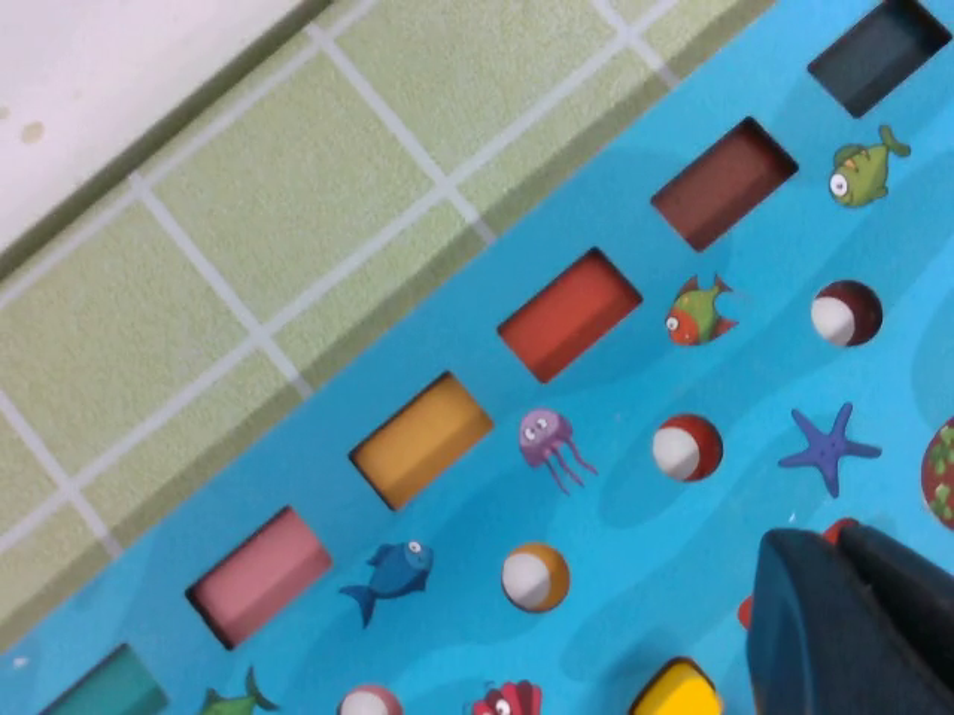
In a left-to-right scan of the image, is the blue board seen at <658, 550> met before or after the midpoint?

after

Were the photo reflected across its horizontal midline, where would the blue board seen at <658, 550> end up, right or left?

right

